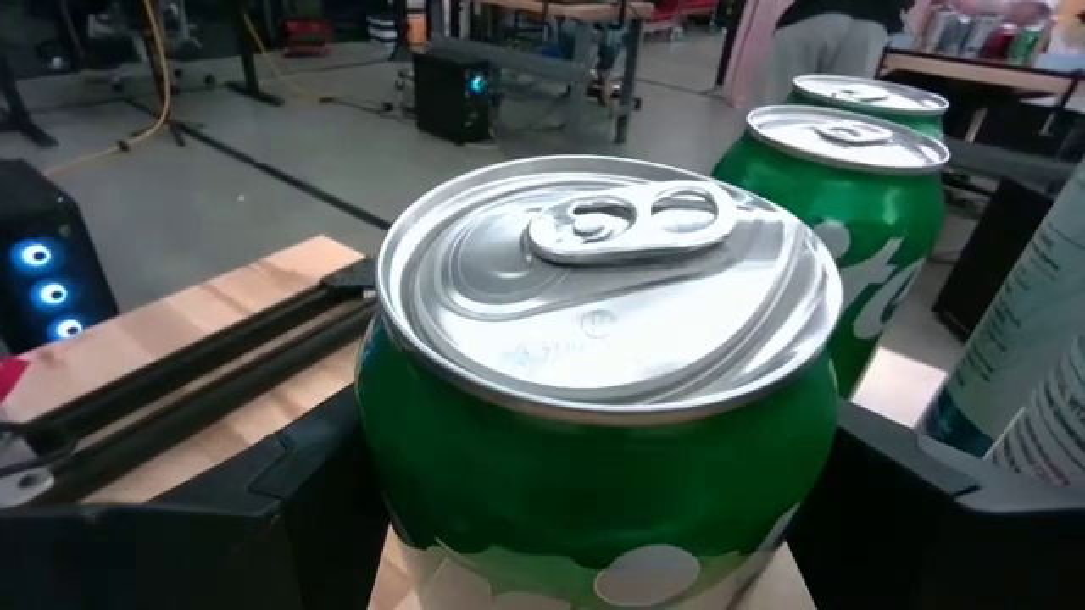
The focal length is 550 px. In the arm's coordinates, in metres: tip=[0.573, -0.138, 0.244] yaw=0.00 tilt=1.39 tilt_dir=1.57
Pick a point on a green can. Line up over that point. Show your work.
Green can: at (894, 102)
Where the gripper would land: (592, 393)
Gap right in the image: about 0.115 m
Gap up in the image: about 0.117 m
Image right, in the arm's axes = (cos(yaw), sin(yaw)) = (cos(0.00), sin(0.00)) = (1.000, 0.000)
Image up, in the arm's axes = (-sin(yaw), cos(yaw)) = (0.000, 1.000)
Move = gap right * image right + gap up * image up = 0.115 * (1.000, 0.000) + 0.117 * (0.000, 1.000) = (0.115, 0.117) m
Goal = tip + move = (0.573, -0.138) + (0.115, 0.117) = (0.688, -0.021) m
Distance to move = sqrt(0.115^2 + 0.117^2) = 0.164 m
Lined up before the move (within 0.02 m)? 0.164 >= 0.02, so no
